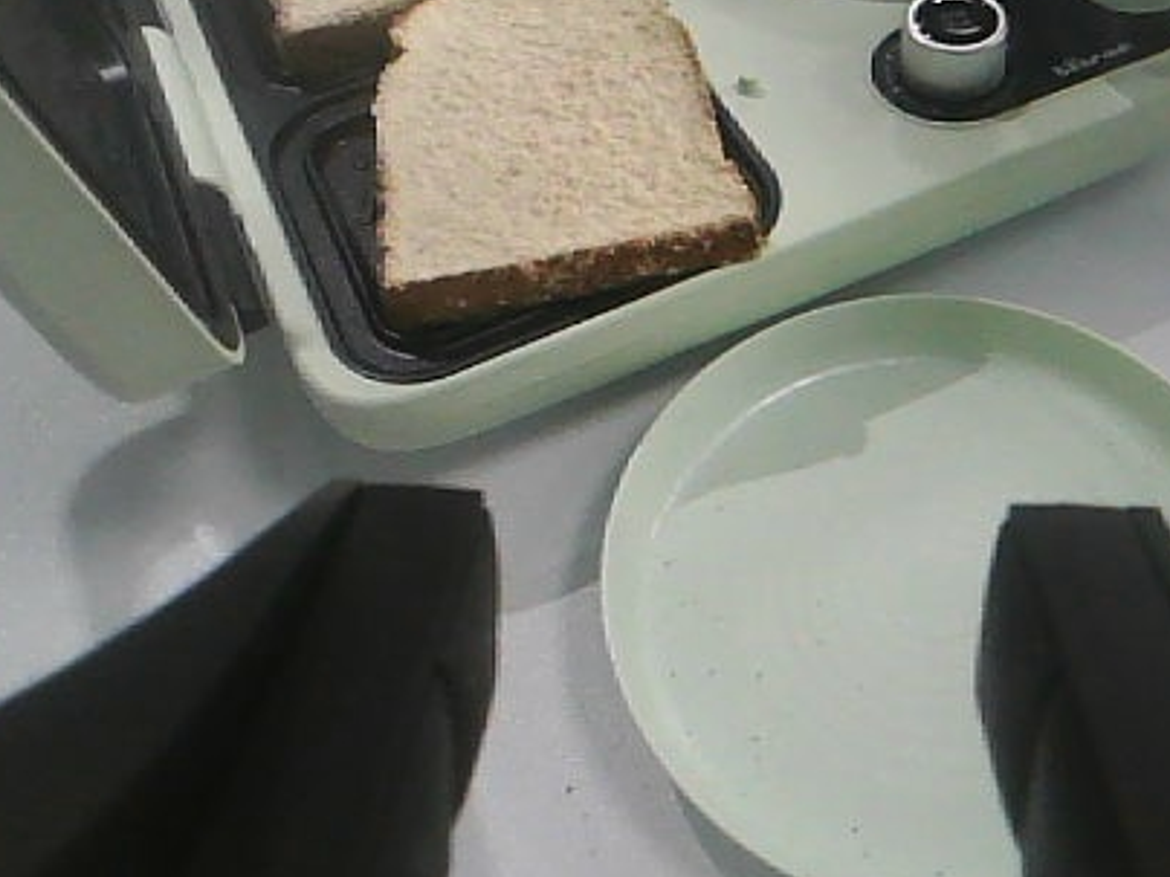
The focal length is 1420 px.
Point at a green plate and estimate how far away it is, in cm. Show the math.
Position in the image: (815, 496)
Opposite edges: (693, 803), (1149, 371)
Span in pixels = √((1149 − 693)² + (803 − 371)²) = 628 px
Physical span ≈ 18.3 cm
Distance from the camera = focal length × physical span / span in pixels = 1420 × 18.3 / 628 = 41.4 cm
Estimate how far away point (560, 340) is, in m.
0.39
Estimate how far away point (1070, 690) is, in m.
0.09
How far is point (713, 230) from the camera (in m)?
0.40
